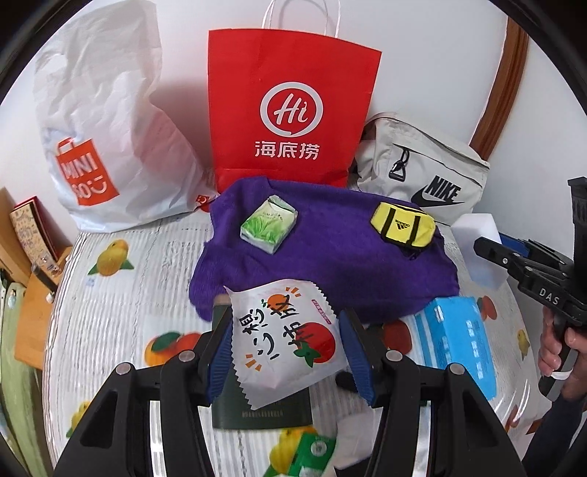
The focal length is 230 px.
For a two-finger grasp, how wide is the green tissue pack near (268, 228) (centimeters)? Approx. 5.8 cm
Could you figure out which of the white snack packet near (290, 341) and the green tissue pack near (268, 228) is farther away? The green tissue pack
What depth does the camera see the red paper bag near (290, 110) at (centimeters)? Approx. 25.9 cm
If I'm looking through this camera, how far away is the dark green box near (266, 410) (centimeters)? Approx. 13.9 cm
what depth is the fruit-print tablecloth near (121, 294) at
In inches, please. Approx. 9.1 in
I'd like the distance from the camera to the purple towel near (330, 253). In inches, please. Approx. 12.4 in
